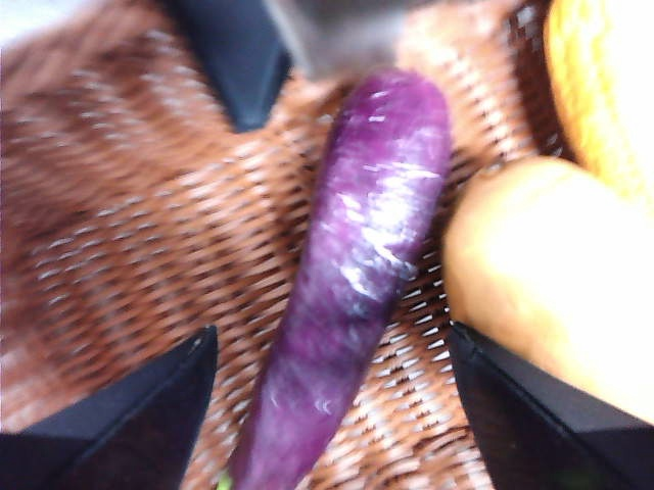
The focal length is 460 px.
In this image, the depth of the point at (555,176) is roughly 125 millimeters.
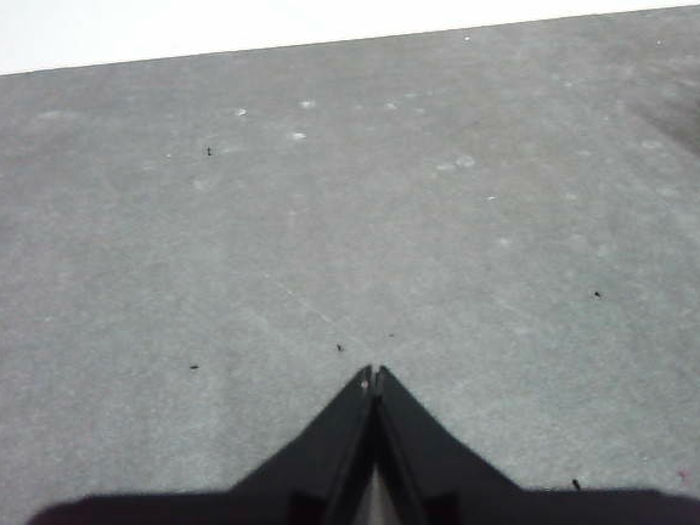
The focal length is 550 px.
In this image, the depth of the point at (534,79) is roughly 567 millimeters.
